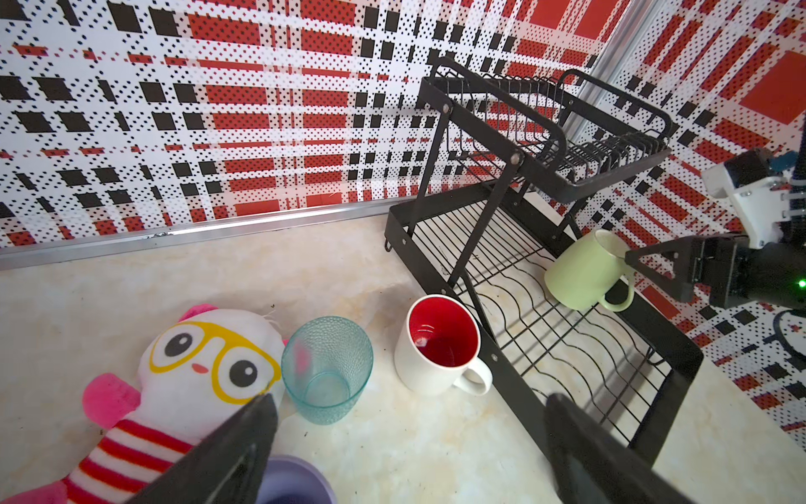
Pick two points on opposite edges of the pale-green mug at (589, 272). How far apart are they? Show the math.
Physical size ≈ 11.5 cm
Endpoints: (588, 308), (591, 231)
Size in the image = √((591 − 588)² + (308 − 231)²) = 77 px
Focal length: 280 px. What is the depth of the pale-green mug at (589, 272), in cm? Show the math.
Depth = focal length × physical size / size in the image = 280 × 11.5 / 77 = 41.8 cm
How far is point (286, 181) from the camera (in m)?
0.488
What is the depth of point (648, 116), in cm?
55.7
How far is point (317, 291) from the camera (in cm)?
39.9
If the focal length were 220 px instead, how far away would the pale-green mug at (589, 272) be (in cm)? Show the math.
Depth = focal length × physical size / size in the image = 220 × 11.5 / 77 = 32.9 cm
